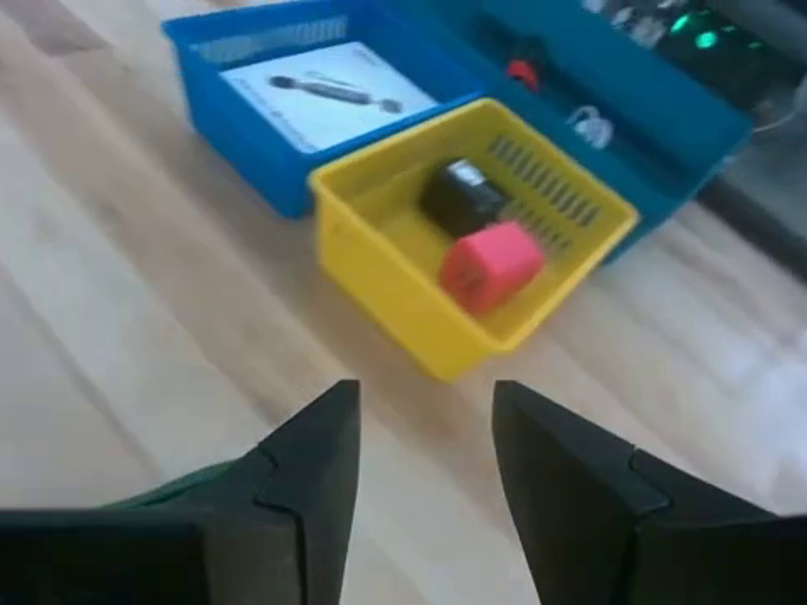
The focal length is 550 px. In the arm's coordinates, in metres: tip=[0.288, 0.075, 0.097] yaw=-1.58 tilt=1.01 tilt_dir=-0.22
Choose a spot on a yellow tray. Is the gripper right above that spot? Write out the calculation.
Yellow tray: at (422, 316)
Spot straight below the gripper: (300, 536)
Gap right in the picture ≈ 0.039 m
Gap up in the picture ≈ 0.084 m
Picture right, in the arm's axes = (cos(yaw), sin(yaw)) = (cos(-1.58), sin(-1.58)) = (-0.009, -1.000)
Picture up, in the arm's axes = (-sin(yaw), cos(yaw)) = (1.000, -0.009)
Move = gap right × picture right + gap up × picture up = 0.039 × (-0.009, -1.000) + 0.084 × (1.000, -0.009) = (0.084, -0.040) m
Goal = tip + move = (0.288, 0.075) + (0.084, -0.040) = (0.372, 0.035) m
Length of the move = √(0.084² + (-0.040)²) = 0.093 m
Lined up (within 0.02 m)? 0.093 ≥ 0.02, so no
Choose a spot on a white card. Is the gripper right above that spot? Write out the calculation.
White card: at (316, 81)
Spot straight below the gripper: (300, 536)
Gap right in the picture ≈ -0.017 m (as if seen from straight overhead; perspective puts the point's pixel right of the landing spot)
Gap up in the picture ≈ 0.244 m
Picture right, in the arm's axes = (cos(yaw), sin(yaw)) = (cos(-1.58), sin(-1.58)) = (-0.009, -1.000)
Picture up, in the arm's axes = (-sin(yaw), cos(yaw)) = (1.000, -0.009)
Move = gap right × picture right + gap up × picture up = -0.017 × (-0.009, -1.000) + 0.244 × (1.000, -0.009) = (0.244, 0.015) m
Goal = tip + move = (0.288, 0.075) + (0.244, 0.015) = (0.532, 0.090) m
Length of the move = √(0.244² + 0.015²) = 0.244 m
Lined up (within 0.02 m)? 0.244 ≥ 0.02, so no
